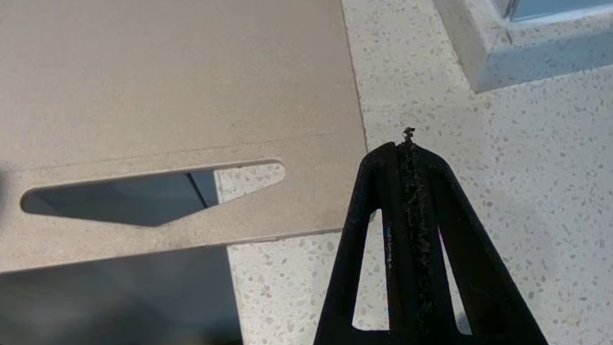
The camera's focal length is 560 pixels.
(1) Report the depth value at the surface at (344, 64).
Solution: Maybe 35.9 cm.
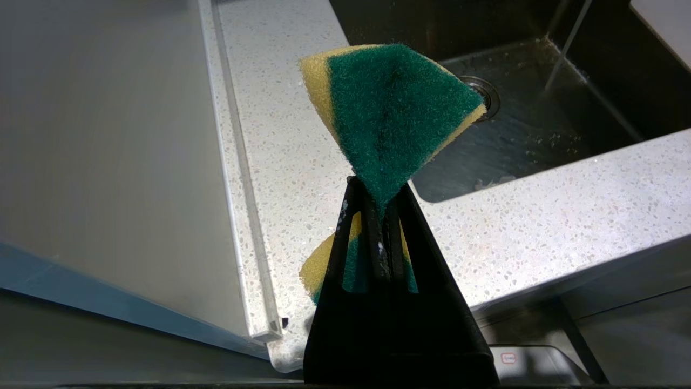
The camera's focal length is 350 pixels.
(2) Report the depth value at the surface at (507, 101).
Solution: Maybe 66.9 cm.
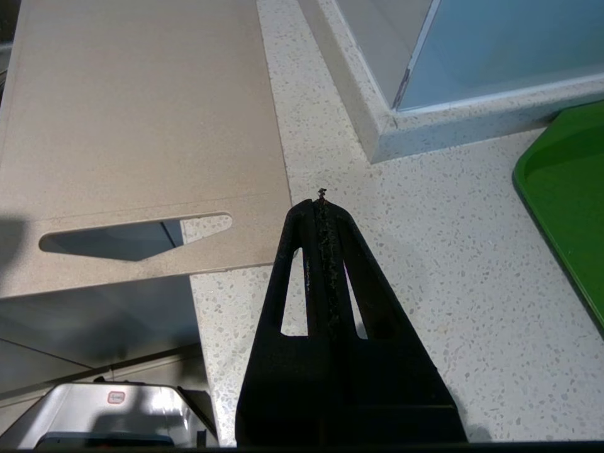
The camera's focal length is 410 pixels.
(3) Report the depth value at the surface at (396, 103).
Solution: Maybe 31.8 cm.
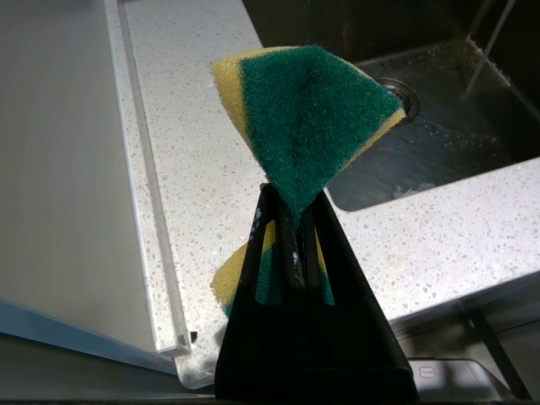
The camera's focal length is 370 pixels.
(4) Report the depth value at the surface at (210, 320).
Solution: Maybe 28.0 cm.
